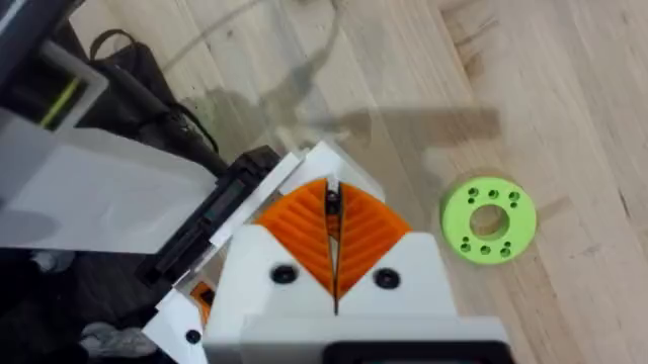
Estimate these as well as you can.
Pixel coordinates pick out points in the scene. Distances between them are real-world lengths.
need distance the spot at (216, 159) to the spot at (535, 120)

30.9 centimetres

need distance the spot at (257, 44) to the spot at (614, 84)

35.3 centimetres

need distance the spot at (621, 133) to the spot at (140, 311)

175.5 centimetres

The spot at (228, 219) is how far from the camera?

20.8 centimetres

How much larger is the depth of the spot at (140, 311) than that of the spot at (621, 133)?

122.4 centimetres

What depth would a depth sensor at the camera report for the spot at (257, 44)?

38.6 centimetres

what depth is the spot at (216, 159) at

24.0 centimetres

